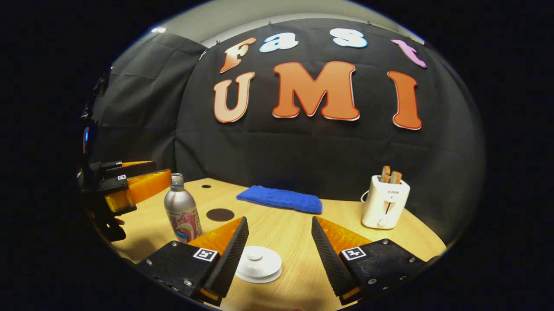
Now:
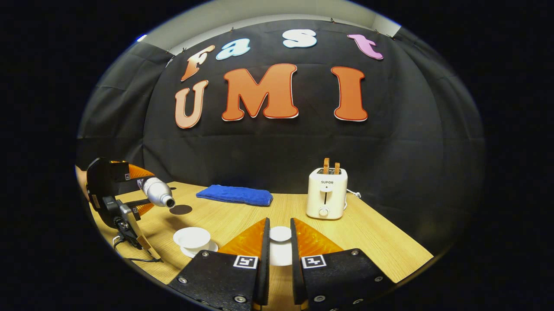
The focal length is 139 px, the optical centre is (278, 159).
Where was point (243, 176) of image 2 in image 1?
[292, 179]
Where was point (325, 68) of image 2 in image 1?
[381, 71]
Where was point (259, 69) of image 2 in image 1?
[313, 65]
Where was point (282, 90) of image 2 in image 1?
[342, 89]
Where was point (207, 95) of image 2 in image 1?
[253, 88]
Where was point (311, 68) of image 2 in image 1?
[368, 70]
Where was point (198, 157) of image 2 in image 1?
[241, 154]
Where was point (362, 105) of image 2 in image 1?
[417, 113]
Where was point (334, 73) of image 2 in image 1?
[390, 77]
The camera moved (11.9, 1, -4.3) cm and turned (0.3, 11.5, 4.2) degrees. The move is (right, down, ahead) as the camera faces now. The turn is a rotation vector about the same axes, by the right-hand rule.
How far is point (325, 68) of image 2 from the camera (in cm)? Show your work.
Same point in image 1: (381, 71)
Lens distortion: too large to triangulate
Depth by eye ≈ 48.7 cm
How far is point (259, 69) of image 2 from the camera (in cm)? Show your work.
Same point in image 1: (313, 65)
Lens distortion: too large to triangulate
Depth by eye ≈ 53.8 cm
